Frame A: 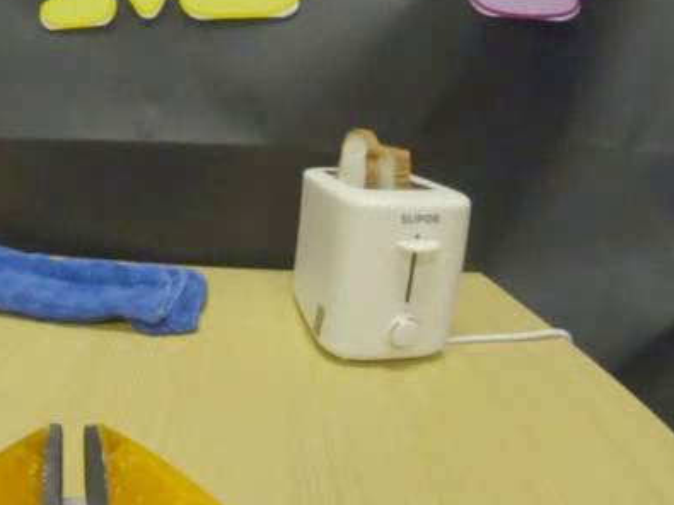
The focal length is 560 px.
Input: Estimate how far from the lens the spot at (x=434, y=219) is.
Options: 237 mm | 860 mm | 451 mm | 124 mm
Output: 451 mm
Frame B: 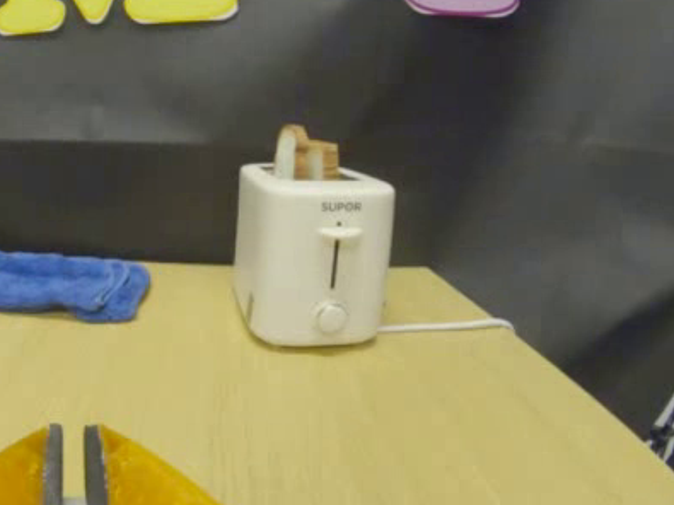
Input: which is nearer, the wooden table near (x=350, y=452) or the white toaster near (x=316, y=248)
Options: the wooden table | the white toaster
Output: the wooden table
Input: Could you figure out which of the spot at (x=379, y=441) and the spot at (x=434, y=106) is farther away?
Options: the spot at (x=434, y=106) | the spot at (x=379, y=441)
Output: the spot at (x=434, y=106)
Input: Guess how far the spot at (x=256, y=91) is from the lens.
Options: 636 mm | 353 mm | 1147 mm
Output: 636 mm
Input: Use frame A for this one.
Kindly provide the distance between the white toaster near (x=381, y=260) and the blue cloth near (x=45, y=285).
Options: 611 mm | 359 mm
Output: 359 mm
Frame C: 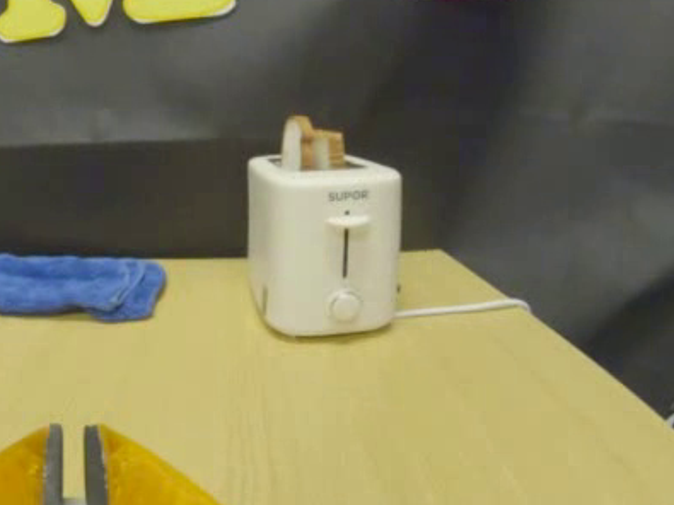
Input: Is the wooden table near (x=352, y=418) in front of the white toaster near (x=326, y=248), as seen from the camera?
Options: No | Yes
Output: Yes
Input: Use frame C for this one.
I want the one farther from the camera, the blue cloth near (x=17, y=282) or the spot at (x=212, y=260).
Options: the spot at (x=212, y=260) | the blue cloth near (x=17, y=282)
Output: the spot at (x=212, y=260)
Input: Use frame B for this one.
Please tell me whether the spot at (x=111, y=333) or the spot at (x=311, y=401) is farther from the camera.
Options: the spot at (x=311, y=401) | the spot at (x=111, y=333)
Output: the spot at (x=111, y=333)
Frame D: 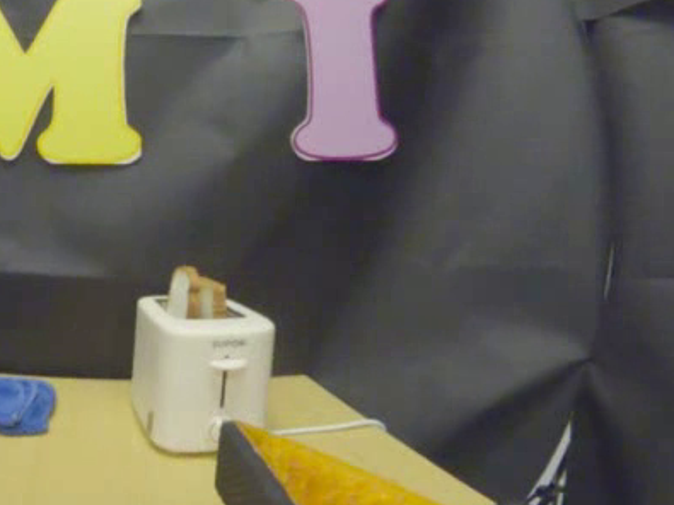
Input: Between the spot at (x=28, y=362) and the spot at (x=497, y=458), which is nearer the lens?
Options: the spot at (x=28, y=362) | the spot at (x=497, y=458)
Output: the spot at (x=28, y=362)
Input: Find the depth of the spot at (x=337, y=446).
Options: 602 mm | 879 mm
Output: 602 mm
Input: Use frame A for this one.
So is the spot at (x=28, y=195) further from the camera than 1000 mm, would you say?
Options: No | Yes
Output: No
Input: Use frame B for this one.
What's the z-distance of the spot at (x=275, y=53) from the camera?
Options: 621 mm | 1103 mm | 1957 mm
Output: 621 mm
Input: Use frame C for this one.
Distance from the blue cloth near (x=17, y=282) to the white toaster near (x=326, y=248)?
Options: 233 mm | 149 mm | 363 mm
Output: 363 mm
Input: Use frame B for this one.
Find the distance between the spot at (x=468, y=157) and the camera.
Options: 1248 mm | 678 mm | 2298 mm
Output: 678 mm
